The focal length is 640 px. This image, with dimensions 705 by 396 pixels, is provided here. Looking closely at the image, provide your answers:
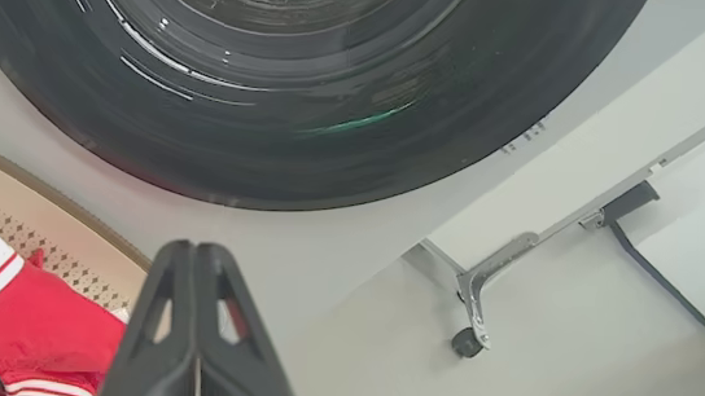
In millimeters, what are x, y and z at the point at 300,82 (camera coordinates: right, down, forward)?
(-39, -89, 491)

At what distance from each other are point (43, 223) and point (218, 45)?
221mm

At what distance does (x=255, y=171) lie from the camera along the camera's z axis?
0.500 meters

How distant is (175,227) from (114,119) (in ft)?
0.441

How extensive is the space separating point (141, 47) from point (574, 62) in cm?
29.8

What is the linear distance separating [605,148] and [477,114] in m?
0.882

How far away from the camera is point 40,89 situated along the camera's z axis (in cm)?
44.7

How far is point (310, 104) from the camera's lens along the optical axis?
49.2 centimetres

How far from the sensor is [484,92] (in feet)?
1.558

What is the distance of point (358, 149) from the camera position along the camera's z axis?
19.62 inches

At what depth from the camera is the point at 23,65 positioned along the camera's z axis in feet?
1.426

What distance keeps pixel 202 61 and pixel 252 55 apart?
40 millimetres

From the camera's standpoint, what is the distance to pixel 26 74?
1.439ft

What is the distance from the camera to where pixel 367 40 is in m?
0.495

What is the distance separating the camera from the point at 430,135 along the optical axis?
1.587ft

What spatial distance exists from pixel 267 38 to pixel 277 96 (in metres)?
0.052

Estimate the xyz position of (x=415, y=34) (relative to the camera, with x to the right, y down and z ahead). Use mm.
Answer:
(44, -119, 485)

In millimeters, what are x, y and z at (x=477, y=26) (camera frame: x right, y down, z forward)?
(85, -120, 476)
